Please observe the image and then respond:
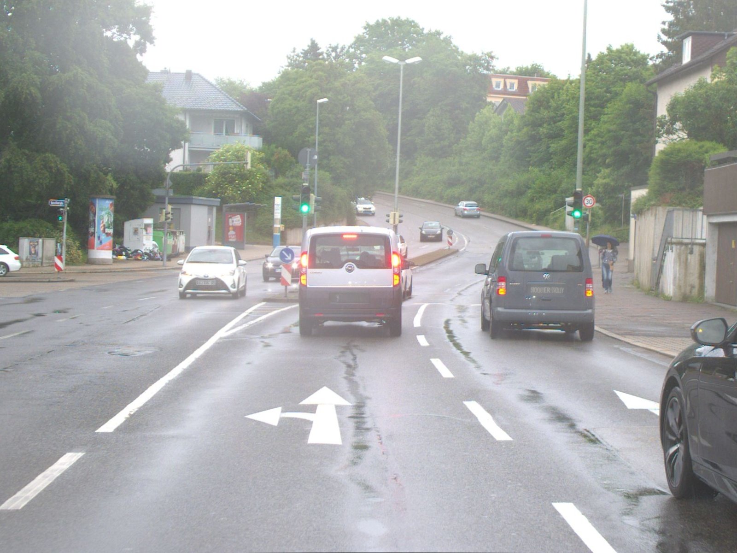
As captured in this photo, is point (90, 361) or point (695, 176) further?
point (695, 176)

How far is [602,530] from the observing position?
861 centimetres

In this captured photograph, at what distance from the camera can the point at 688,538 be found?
9488 mm

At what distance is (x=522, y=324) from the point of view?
26.3 meters

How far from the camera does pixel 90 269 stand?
242ft

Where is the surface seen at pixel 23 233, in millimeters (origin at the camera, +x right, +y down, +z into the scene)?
(-16723, -2069, 76560)

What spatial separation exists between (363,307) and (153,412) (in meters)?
11.8

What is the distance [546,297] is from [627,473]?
48.0ft

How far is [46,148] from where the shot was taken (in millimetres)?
76926

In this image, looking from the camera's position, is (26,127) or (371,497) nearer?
(371,497)

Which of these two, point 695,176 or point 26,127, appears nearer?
point 695,176

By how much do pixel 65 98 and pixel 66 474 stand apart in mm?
67191

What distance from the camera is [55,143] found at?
76.5 metres

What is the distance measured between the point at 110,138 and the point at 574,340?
2115 inches

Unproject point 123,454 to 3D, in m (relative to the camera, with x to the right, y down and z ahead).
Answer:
(-1.78, 1.29, 11.49)

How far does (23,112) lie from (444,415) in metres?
63.7

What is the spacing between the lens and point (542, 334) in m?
27.5

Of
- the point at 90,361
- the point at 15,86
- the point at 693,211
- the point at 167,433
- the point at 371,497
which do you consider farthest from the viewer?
the point at 15,86

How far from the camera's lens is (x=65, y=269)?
73.3m

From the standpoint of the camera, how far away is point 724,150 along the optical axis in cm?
4955

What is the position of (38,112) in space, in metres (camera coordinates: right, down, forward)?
(-15.74, -7.77, 75.34)

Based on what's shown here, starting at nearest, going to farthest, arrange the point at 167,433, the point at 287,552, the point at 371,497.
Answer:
1. the point at 287,552
2. the point at 371,497
3. the point at 167,433

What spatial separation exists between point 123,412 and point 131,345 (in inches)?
371
